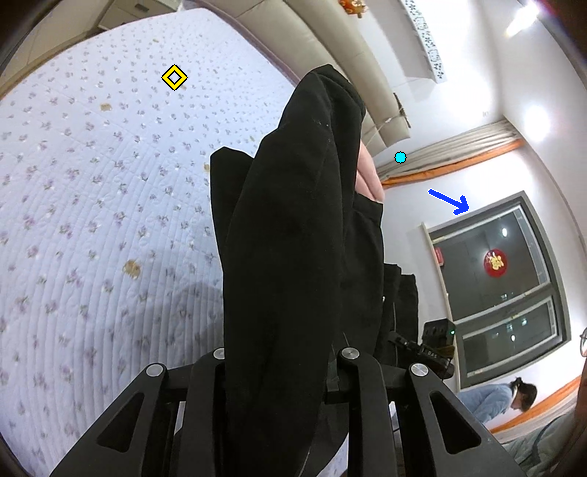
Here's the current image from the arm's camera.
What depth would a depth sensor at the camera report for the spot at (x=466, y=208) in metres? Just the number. 1.75
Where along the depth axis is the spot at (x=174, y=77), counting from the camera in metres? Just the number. 0.36
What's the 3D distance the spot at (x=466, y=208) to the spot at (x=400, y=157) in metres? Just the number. 0.93
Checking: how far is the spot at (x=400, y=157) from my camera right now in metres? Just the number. 2.19
